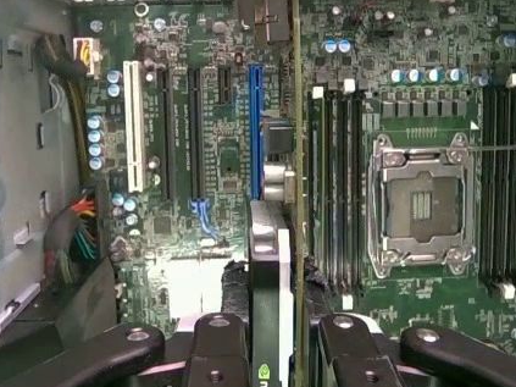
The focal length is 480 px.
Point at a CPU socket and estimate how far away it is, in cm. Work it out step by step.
Pixel: (419, 187)
Endpoints: (419, 148), (421, 264)
Size in the image = sqrt((421 - 419)^2 + (264 - 148)^2) = 116 px
True size ≈ 8.3 cm
Distance from the camera = focal length * true size / size in the image = 480 * 8.3 / 116 = 34.3 cm
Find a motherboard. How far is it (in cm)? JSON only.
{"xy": [425, 89], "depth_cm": 33.4}
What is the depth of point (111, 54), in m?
0.323
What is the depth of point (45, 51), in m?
0.258
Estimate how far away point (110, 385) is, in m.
0.090
